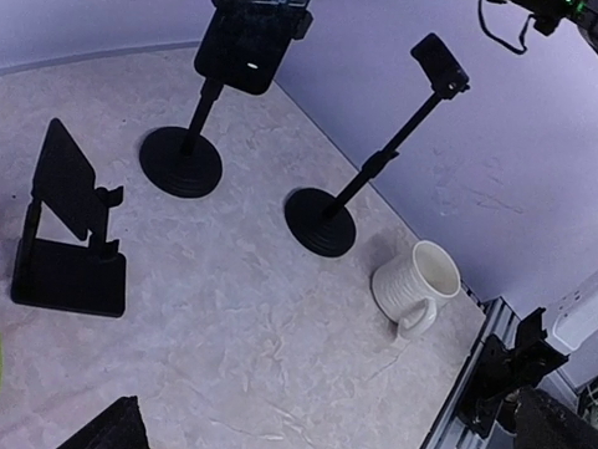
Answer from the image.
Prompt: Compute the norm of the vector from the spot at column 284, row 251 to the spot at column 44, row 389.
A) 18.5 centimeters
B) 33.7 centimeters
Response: B

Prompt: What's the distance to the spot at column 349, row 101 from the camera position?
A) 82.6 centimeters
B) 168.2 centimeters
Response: A

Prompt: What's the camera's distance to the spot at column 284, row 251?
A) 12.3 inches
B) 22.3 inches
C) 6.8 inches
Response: B

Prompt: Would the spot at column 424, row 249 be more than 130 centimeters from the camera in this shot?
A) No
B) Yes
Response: A

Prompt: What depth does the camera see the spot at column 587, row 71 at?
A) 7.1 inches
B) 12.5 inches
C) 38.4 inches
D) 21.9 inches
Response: D

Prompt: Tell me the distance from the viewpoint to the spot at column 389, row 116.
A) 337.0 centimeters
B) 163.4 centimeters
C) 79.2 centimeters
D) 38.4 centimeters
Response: C

